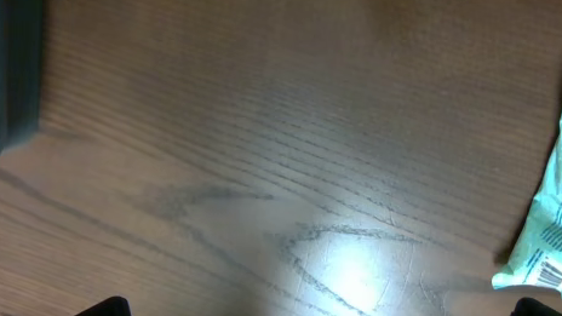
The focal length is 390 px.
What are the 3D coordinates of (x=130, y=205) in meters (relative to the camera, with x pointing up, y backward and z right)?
(-0.038, -0.320, -0.118)

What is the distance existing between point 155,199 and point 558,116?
28.3cm

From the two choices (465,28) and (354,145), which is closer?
(465,28)

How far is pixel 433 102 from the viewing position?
0.239m

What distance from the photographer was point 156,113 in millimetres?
293

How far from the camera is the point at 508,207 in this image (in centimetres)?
24.0

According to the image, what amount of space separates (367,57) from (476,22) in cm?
6.5

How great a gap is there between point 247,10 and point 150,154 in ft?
0.416

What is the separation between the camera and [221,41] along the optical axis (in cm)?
26.7

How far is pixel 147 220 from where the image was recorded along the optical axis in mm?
319

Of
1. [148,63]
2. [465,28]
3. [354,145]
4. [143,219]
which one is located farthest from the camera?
[143,219]

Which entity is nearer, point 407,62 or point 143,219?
point 407,62

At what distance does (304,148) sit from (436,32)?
109 mm

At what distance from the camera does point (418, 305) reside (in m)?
0.274

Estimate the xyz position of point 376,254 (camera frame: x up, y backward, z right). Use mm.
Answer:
(-69, -273, 68)

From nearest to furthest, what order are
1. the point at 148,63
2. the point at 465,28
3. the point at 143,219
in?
the point at 465,28 < the point at 148,63 < the point at 143,219

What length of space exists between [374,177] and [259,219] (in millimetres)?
91

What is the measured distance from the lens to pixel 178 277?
32.5cm

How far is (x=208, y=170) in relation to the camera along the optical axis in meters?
0.293

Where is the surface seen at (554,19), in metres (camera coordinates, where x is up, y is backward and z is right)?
(0.078, -0.210, 0.153)

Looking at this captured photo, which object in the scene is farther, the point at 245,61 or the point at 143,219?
the point at 143,219

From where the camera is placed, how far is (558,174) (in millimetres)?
213

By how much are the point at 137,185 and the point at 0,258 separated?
0.560 ft
